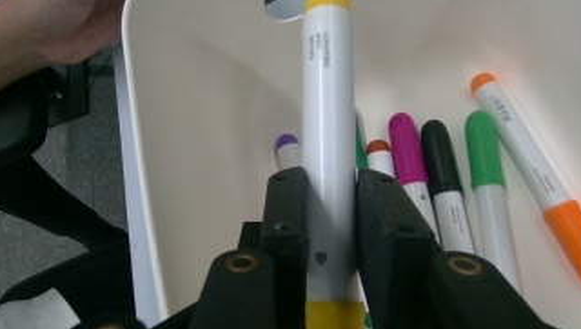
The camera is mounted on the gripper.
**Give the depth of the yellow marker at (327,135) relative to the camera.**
9.9 cm

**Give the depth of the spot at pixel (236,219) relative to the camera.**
16.3 cm

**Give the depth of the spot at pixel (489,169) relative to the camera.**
20.9 cm

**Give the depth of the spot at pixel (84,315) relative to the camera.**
35.4 cm

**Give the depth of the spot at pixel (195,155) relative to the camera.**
14.8 cm

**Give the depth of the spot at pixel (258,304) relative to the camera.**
6.0 cm

